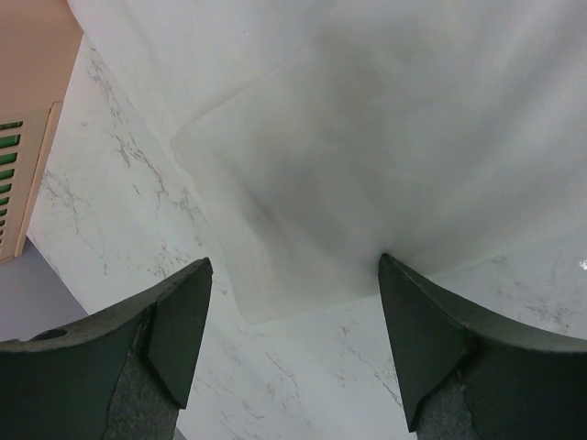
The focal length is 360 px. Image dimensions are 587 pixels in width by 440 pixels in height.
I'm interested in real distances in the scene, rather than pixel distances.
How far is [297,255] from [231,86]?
0.274 feet

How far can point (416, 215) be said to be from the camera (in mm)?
136

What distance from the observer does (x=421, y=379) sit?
100 mm

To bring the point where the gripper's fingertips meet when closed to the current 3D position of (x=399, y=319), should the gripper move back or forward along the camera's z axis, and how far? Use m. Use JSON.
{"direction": "back", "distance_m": 0.028}

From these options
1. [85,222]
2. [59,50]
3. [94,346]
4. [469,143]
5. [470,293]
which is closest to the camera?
[94,346]

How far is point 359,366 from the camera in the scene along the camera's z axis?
0.185 m

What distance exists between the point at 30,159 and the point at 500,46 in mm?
302

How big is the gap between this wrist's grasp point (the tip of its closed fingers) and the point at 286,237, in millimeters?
29

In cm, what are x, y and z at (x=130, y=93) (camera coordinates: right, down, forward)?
(-9.1, -6.9, 19.4)

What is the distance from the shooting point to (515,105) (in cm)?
10.6

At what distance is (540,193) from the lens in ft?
0.368

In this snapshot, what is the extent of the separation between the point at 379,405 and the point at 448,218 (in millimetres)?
116

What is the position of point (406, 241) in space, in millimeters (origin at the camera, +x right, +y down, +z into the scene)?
(43, 8, 143)

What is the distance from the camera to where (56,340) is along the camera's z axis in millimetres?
67

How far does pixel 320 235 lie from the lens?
0.538 ft

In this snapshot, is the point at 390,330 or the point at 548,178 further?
the point at 390,330

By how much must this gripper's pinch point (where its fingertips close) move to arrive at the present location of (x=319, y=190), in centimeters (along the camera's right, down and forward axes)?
(1.1, -3.2, 0.5)

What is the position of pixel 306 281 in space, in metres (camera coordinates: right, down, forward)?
(0.004, 0.030, 0.181)

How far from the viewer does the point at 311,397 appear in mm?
219

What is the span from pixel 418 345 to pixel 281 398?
0.163 m

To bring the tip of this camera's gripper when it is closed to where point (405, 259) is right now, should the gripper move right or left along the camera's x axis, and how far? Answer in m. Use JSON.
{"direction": "right", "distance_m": 0.045}

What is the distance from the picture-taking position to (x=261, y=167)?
16.6 centimetres

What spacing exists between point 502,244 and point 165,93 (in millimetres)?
165

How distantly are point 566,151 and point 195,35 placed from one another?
0.483 feet

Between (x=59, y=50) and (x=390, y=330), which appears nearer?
(x=390, y=330)

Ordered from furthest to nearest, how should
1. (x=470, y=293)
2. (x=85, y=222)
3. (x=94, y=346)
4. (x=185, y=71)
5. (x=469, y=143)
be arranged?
1. (x=85, y=222)
2. (x=185, y=71)
3. (x=470, y=293)
4. (x=469, y=143)
5. (x=94, y=346)

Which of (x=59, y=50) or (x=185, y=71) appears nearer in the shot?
(x=185, y=71)
